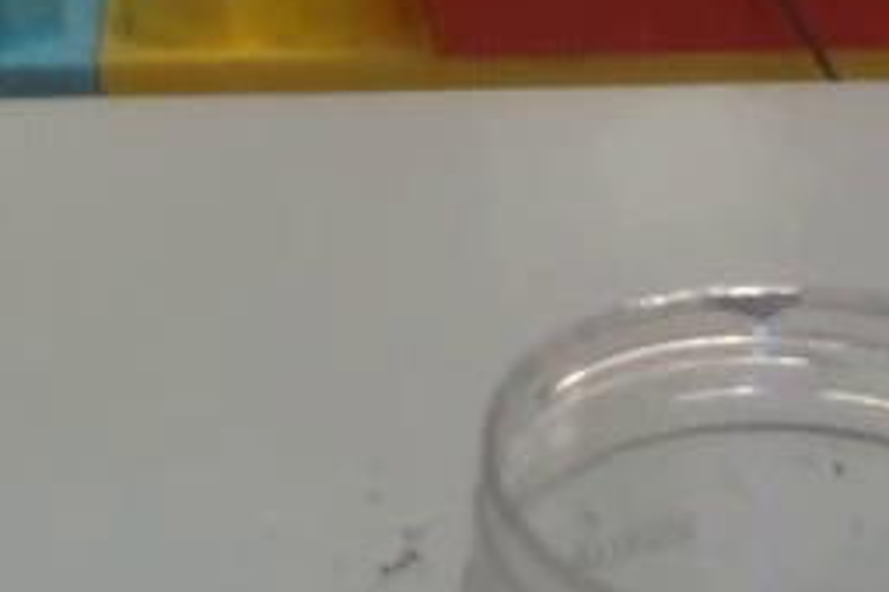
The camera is 27.6cm above the tabletop.
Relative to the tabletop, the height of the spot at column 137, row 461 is 0.0cm.
